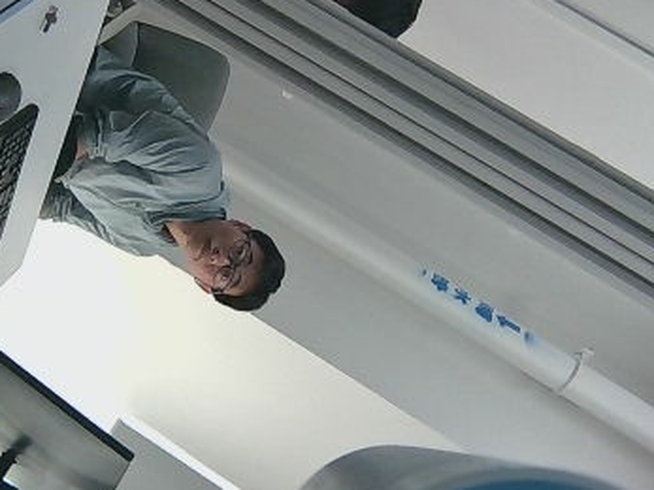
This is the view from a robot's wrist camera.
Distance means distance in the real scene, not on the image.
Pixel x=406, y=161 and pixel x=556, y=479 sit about 41 centimeters from each other.
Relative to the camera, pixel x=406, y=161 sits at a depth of 59 centimeters.
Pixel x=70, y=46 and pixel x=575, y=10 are 156 centimeters apart.
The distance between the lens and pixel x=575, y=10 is 244 centimeters.
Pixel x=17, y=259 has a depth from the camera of 178 centimeters.
